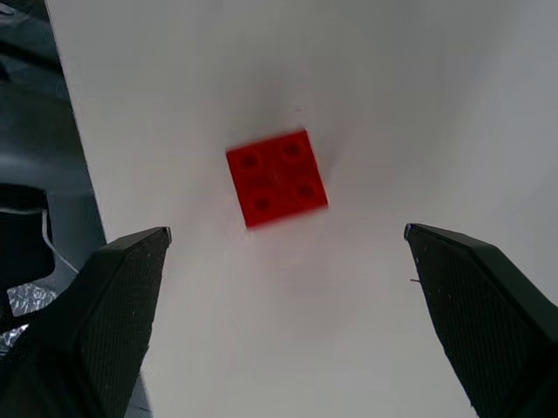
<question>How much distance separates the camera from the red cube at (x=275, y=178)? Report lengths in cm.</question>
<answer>It's about 12.6 centimetres away.</answer>
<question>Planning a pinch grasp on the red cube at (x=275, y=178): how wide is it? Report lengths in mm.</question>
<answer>Looks like 31 millimetres.</answer>
